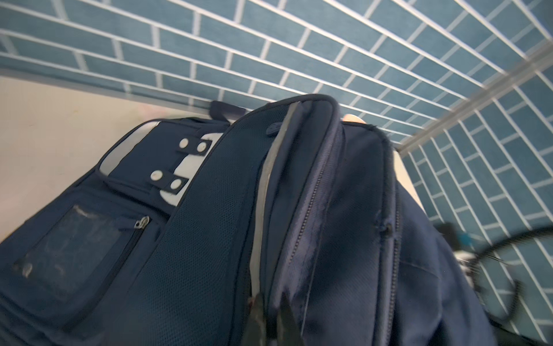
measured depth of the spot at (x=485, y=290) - 0.558 m
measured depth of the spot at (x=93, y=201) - 0.244 m
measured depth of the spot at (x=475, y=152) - 0.605 m
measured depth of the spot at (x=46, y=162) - 0.297 m
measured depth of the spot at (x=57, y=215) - 0.230 m
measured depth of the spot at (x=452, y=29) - 0.399 m
